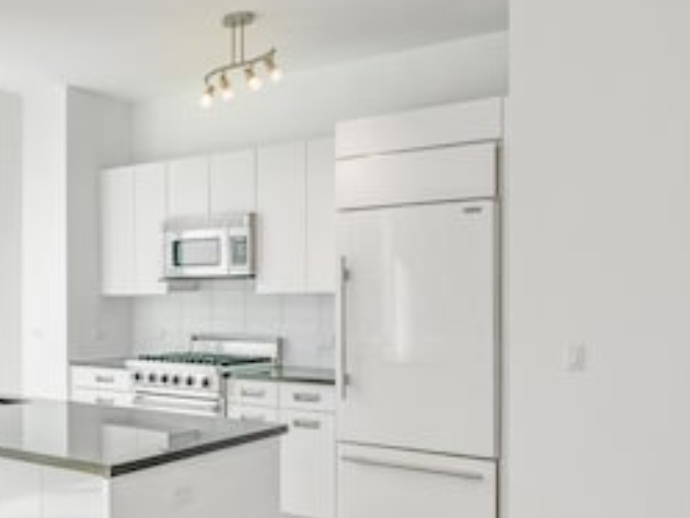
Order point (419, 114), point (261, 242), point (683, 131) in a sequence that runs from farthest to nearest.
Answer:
point (261, 242) → point (419, 114) → point (683, 131)

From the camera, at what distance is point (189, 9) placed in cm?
438

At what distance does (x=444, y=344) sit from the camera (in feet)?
14.0

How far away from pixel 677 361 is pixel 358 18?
221 centimetres

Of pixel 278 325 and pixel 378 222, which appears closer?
pixel 378 222

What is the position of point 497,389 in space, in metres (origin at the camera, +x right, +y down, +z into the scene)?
(0.67, 0.59, 4.12)

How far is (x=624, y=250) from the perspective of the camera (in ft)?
12.3

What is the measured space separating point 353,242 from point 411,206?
37cm

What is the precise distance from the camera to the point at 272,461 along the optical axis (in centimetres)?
285

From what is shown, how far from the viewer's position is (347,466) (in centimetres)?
457

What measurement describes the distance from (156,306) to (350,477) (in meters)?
2.26

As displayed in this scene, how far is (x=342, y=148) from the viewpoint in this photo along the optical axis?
15.3ft

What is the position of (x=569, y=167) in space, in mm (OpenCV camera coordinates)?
(909, -368, 3901)

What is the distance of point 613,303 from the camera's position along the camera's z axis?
377 centimetres

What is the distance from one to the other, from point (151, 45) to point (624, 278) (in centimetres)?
278

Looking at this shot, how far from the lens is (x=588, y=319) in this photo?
3832 mm

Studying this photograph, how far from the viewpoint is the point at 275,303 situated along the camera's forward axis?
18.5 ft

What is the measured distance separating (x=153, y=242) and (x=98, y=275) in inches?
22.3

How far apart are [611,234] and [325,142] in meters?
1.79

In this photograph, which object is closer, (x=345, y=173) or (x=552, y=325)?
(x=552, y=325)

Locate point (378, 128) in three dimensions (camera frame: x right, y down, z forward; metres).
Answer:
(0.15, -0.63, 4.54)

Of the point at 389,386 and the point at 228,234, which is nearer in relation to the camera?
the point at 389,386

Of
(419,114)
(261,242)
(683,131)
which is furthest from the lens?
(261,242)
